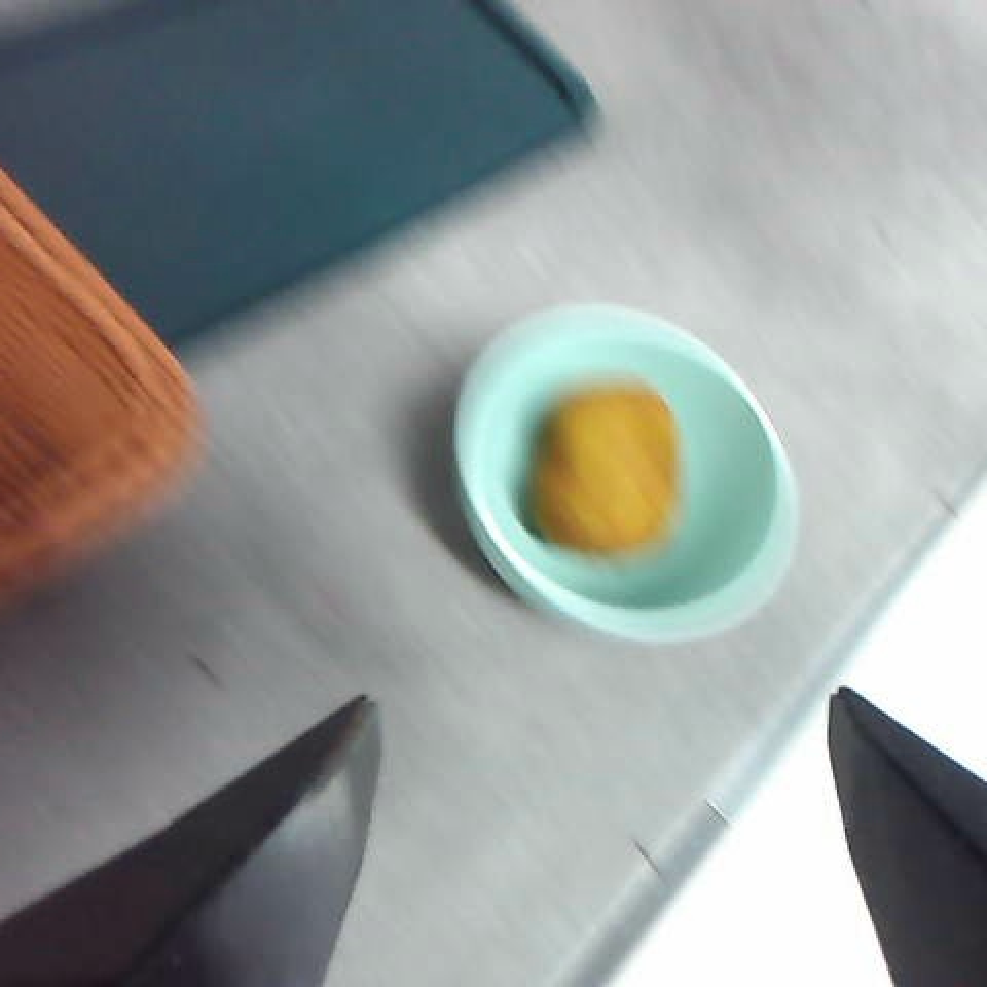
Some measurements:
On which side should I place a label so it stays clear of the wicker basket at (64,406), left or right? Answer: Right
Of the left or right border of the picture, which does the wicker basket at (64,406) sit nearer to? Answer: Left
